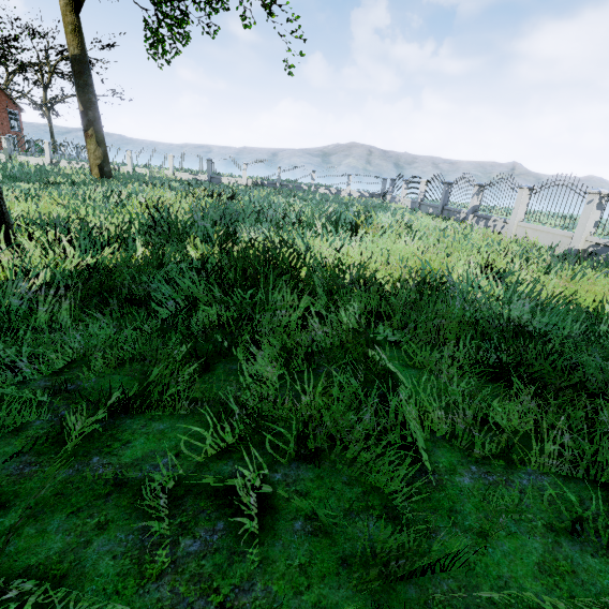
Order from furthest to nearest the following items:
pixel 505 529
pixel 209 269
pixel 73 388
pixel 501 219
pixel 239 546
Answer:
pixel 501 219
pixel 209 269
pixel 73 388
pixel 505 529
pixel 239 546

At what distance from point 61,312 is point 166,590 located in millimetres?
3300

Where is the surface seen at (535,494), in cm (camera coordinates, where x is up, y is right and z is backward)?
(-125, 153, -232)

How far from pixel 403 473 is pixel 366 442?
0.28 meters

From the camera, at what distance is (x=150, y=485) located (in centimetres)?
209

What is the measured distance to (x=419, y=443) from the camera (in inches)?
99.4

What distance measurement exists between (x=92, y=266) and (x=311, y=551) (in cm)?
536

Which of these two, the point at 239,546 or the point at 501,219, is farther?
the point at 501,219

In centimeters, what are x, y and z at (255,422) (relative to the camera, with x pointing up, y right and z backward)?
(-84, -35, -248)

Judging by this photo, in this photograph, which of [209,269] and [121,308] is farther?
[209,269]

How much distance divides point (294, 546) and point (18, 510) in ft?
4.83

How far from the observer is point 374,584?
1.71 m

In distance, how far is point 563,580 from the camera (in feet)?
6.01

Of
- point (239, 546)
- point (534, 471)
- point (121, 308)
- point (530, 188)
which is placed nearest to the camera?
point (239, 546)

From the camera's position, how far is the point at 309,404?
2.69m

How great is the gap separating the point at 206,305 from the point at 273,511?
2987 millimetres

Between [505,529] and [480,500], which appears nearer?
[505,529]

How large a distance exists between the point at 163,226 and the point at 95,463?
7.35 m

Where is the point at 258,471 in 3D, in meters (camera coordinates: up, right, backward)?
(-1.08, -0.30, -2.27)

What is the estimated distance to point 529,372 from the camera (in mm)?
3535

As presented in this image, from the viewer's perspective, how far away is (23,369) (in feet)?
9.83

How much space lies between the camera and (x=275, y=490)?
214 cm

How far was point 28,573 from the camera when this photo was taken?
161 centimetres
